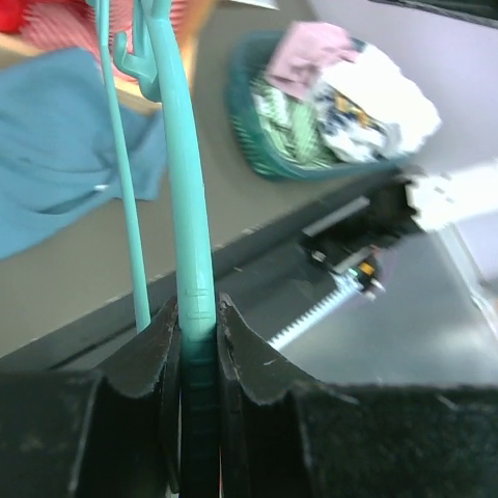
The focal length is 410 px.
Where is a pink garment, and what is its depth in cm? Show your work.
Location: (310, 47)
Edges: (288, 30), (319, 73)
Size in pixels = √((319 − 288)² + (73 − 30)²) = 53 px
Physical size ≈ 9.0 cm
Distance = focal length × physical size ÷ size in pixels = 410 × 9.0 ÷ 53 = 69.6 cm
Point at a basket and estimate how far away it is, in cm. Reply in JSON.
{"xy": [250, 57], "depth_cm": 63.1}
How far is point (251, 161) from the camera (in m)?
0.640
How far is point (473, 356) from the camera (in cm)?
77.4
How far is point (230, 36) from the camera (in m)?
0.715
